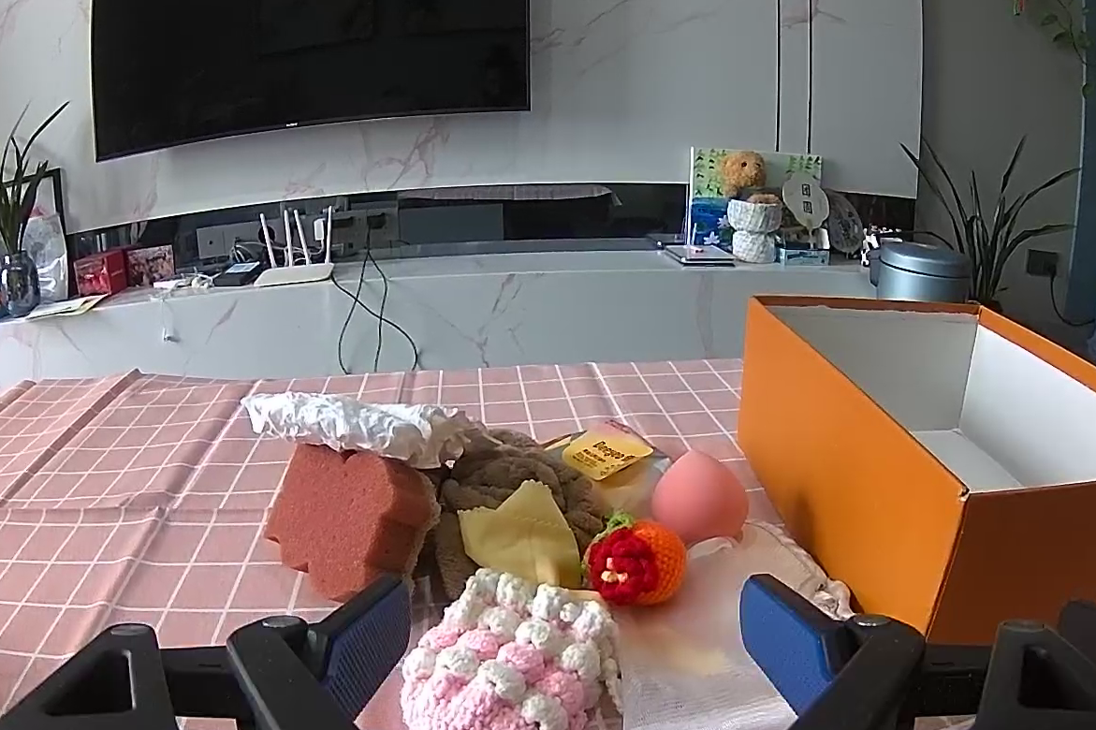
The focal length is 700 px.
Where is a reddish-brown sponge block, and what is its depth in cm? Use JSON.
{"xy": [349, 517], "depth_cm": 32.1}
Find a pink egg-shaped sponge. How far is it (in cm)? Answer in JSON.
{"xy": [698, 496], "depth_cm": 35.5}
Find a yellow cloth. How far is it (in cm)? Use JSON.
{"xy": [526, 538], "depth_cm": 33.8}
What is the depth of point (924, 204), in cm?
185.0
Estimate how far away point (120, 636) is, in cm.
7.7
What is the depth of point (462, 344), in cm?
162.6
